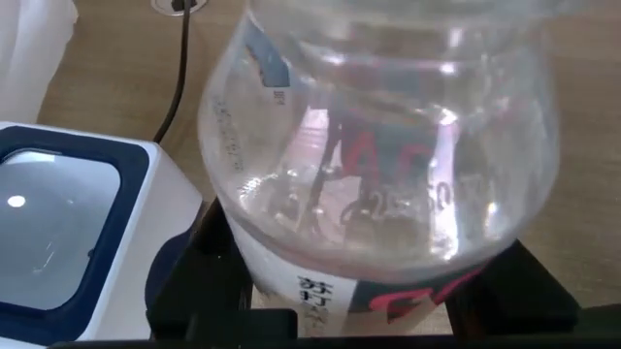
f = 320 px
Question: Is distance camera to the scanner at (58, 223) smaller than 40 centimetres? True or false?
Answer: True.

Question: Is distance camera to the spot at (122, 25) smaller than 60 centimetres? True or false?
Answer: True.

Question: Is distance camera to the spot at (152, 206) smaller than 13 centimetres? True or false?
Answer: False.

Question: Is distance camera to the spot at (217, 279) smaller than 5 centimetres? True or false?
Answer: False.

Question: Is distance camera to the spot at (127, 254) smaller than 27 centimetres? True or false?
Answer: True.

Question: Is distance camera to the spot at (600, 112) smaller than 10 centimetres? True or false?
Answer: False.

